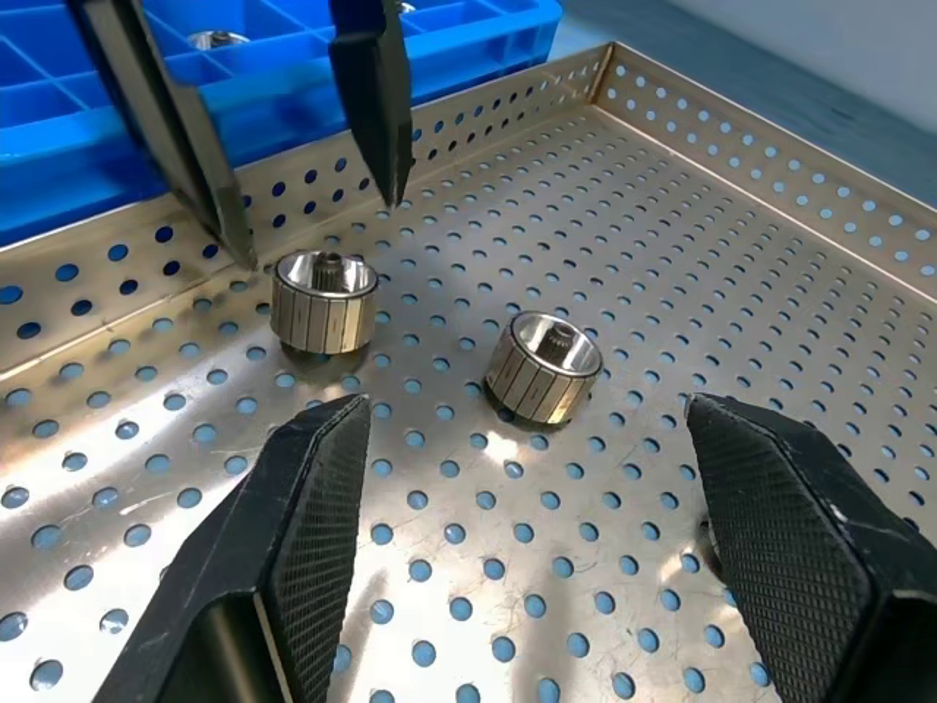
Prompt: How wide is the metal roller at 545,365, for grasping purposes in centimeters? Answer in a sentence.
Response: The real width of the metal roller at 545,365 is roughly 3cm.

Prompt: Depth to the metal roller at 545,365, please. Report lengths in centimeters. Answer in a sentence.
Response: The camera's distance to the metal roller at 545,365 comes out to 18cm.

